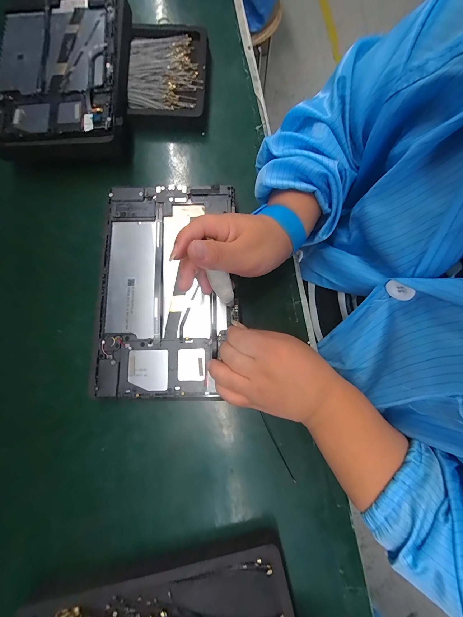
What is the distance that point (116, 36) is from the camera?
1.045 ft

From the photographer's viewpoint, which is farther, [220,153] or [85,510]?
[220,153]

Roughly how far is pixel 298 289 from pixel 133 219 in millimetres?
214

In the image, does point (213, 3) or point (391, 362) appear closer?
point (391, 362)

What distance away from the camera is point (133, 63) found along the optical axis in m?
0.336

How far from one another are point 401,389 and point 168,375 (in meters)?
0.210

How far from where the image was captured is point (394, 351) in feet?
0.670

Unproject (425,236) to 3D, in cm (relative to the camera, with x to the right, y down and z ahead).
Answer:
(13.5, -5.0, 17.2)

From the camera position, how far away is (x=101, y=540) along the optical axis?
0.247 meters

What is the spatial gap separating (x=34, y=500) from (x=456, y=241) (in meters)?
0.447

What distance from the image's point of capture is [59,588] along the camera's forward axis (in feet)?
0.766

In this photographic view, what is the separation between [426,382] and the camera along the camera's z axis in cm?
17.5

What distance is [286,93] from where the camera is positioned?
1.309 meters

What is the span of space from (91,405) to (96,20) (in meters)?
0.484

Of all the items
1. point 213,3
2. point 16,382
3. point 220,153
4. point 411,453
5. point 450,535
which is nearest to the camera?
point 450,535

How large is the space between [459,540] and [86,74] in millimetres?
558

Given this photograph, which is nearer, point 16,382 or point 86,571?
point 86,571

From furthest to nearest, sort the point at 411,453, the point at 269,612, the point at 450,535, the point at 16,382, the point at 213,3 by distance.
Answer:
the point at 213,3
the point at 16,382
the point at 269,612
the point at 411,453
the point at 450,535

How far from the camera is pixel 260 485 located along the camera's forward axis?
10.18 inches

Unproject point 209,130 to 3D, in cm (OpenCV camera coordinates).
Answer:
(-3.1, -24.7, 34.2)

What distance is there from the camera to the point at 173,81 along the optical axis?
0.332 meters

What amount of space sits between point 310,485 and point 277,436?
57 millimetres

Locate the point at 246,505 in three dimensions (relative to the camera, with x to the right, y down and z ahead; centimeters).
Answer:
(1.5, 20.2, 25.3)
